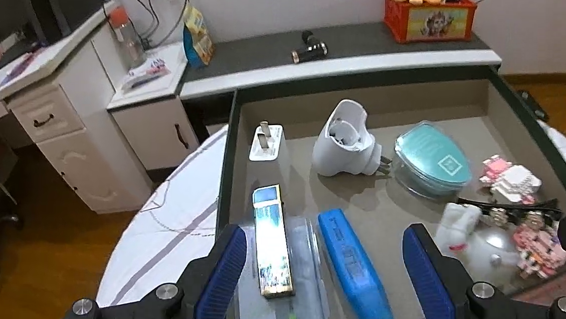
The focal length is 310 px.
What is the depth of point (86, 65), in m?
0.80
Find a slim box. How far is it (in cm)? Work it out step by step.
Location: (270, 246)
Opposite edges: (255, 243), (287, 240)
Size in the image = sqrt((287 - 255)^2 + (243 - 240)^2) = 32 px
True size ≈ 2.1 cm
Distance from the camera = focal length * true size / size in the image = 310 * 2.1 / 32 = 20.3 cm
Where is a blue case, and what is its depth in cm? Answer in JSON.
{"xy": [354, 271], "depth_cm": 20.2}
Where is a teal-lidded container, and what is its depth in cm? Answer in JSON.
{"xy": [431, 161], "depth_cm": 24.2}
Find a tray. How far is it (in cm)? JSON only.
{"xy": [227, 201], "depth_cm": 21.7}
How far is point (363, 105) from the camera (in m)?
0.32
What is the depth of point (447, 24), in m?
1.05
